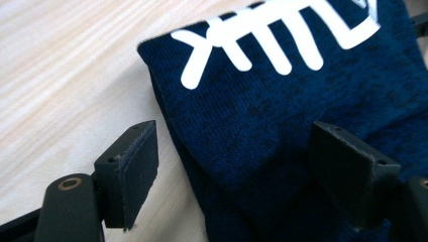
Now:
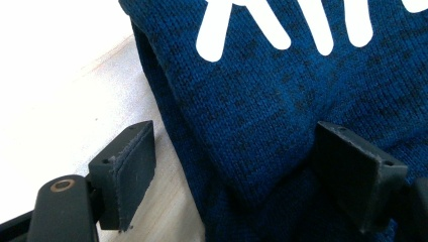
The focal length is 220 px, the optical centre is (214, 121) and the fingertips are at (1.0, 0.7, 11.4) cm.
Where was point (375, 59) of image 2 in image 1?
[330, 79]
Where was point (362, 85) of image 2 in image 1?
[326, 98]
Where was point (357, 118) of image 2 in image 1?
[332, 121]
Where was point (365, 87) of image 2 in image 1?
[329, 99]
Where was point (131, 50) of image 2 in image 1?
[147, 74]
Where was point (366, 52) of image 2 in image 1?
[322, 74]
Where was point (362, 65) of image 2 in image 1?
[322, 83]
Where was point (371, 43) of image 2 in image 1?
[324, 68]
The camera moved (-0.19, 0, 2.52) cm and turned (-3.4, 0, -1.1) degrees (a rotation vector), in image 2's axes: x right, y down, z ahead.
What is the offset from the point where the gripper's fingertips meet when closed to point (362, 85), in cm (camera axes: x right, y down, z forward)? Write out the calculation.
In image 1: (326, 98)
Lens distortion: small
Without the rotation = (326, 98) rotated by (3.4, 0, 1.1) degrees = (327, 87)
Parallax in x = 327 - 362 = -35 px
Pixels from centre = 327 - 214 = 113 px
Depth = (focal length * move right - pixels from centre * move ahead) / parallax = (220 * (-0.19) - 113 * 2.52) / (-35) = (-41.8 - 284.76) / (-35) = -326.56 / (-35) = 9.3 cm
Right of the camera = (x - centre x) * depth / focal length = (362 - 214) * 9.3 / 220 = 6.3 cm
Down from the camera = (y - centre y) * depth / focal length = (85 - 121) * 9.3 / 220 = -1.5 cm
From the fingertips = (right, down, depth) - fingertips = (6.3, -1.5, 9.3) - (1.0, 0.7, 11.4) = (5.3, -2.2, -2.1) cm
Is that point where the fingertips would close? no
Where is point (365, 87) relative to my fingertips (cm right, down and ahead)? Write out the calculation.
In image 1: (329, 99)
Lens distortion: small
Without the rotation = (329, 99) rotated by (3.4, 0, 1.1) degrees = (330, 88)
Parallax in x = 330 - 365 = -35 px
Pixels from centre = 330 - 214 = 116 px
Depth = (focal length * move right - pixels from centre * move ahead) / parallax = (220 * (-0.19) - 116 * 2.52) / (-35) = (-41.8 - 292.32) / (-35) = -334.12 / (-35) = 9.5 cm
Right of the camera ~ 6.7 cm
Down from the camera ~ -1.5 cm
From the fingertips = (right, down, depth) - fingertips = (6.7, -1.5, 9.5) - (1.0, 0.7, 11.4) = (5.7, -2.2, -1.9) cm
Is that point where the fingertips would close? no
